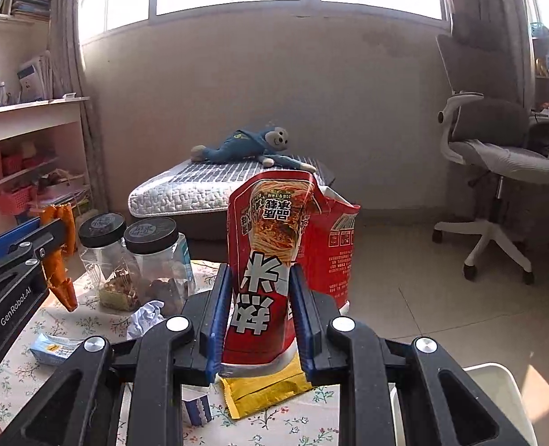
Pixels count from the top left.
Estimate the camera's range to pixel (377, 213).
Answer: 132.8 centimeters
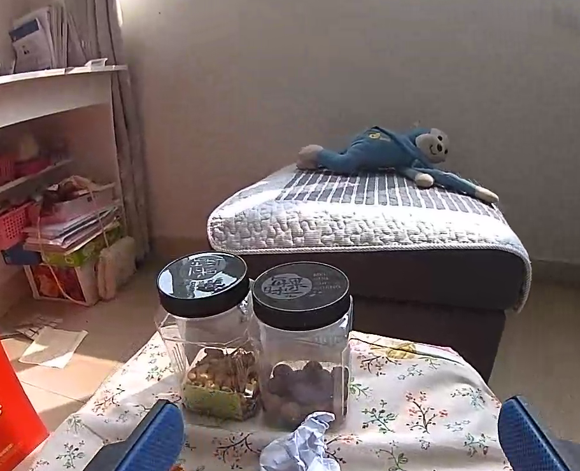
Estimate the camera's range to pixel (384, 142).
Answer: 87.9 centimeters
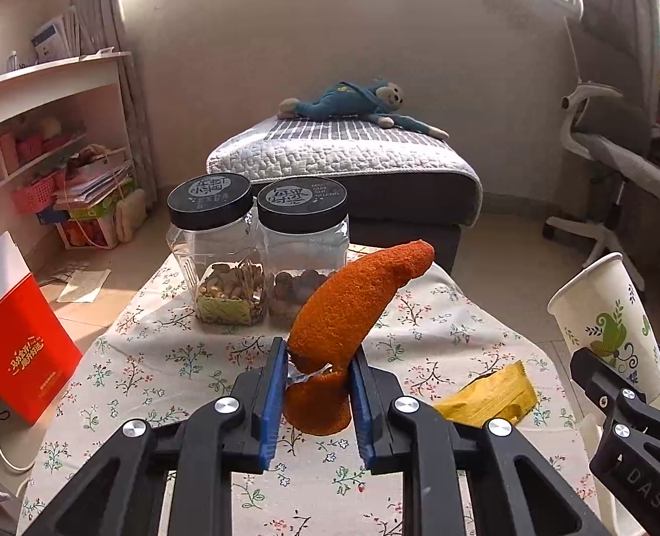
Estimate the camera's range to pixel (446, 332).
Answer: 34.0 centimeters
